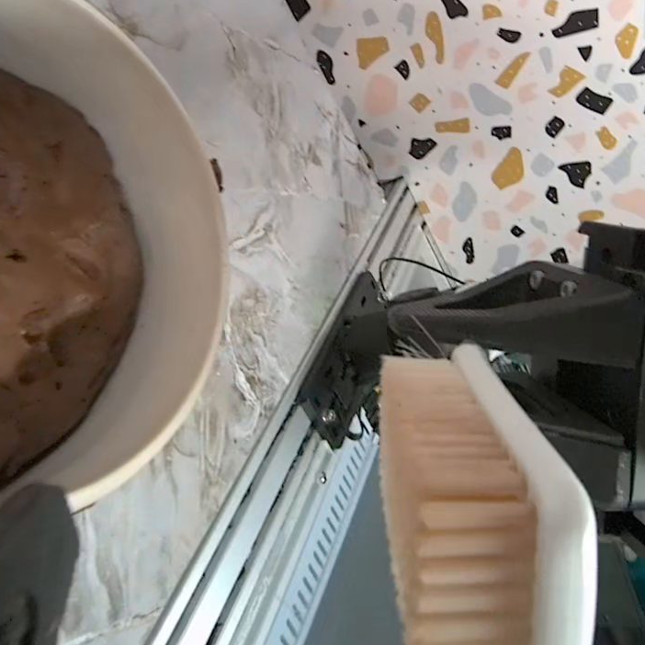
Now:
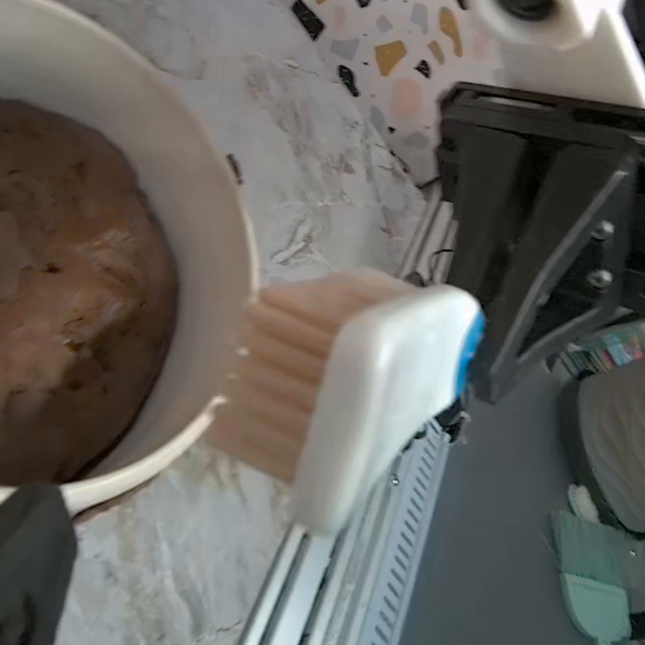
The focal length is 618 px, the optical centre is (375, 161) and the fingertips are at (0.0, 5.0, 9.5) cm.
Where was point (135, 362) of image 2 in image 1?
[90, 358]
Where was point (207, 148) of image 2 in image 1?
[190, 150]
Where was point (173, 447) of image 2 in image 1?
[139, 459]
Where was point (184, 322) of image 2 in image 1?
[145, 320]
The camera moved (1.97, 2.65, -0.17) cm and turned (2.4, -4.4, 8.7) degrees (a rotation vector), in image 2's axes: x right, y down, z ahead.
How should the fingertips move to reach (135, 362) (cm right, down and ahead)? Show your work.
Same point in image 1: (90, 358)
Lens distortion: small
With the camera's turn undone = (90, 358) rotated by (-2.4, 4.4, -8.7) degrees = (176, 417)
Shift in y = 417 - 362 = 55 px
Pixels from centre = 417 - 161 = 256 px
Depth = (focal length * move down - pixels from centre * move ahead) / shift = (618 * 2.65 - 256 * (-0.17)) / 55 = (1637.7 - (-43.52)) / 55 = 1681.22 / 55 = 30.6 cm
Right of the camera ~ -11.8 cm
Down from the camera ~ 9.3 cm
From the fingertips = (right, down, depth) - fingertips = (-11.8, 9.3, 30.6) - (0.0, 5.0, 9.5) = (-11.8, 4.3, 21.1) cm
Between the fingers? no
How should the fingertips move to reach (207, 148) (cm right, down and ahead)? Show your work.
Same point in image 1: (190, 150)
Lens distortion: small
With the camera's turn undone = (190, 150) rotated by (-2.4, 4.4, -8.7) degrees = (243, 200)
Shift in y = 200 - 148 = 52 px
Pixels from centre = 200 - 161 = 39 px
Depth = (focal length * move down - pixels from centre * move ahead) / shift = (618 * 2.65 - 39 * (-0.17)) / 52 = (1637.7 - (-6.63)) / 52 = 1644.33 / 52 = 31.6 cm
Right of the camera = (x - centre x) * depth / focal length = (207 - 375) * 31.6 / 618 = -8.6 cm
Down from the camera = (y - centre y) * depth / focal length = (148 - 161) * 31.6 / 618 = -0.7 cm
From the fingertips = (right, down, depth) - fingertips = (-8.6, -0.7, 31.6) - (0.0, 5.0, 9.5) = (-8.6, -5.7, 22.1) cm
Between the fingers? no
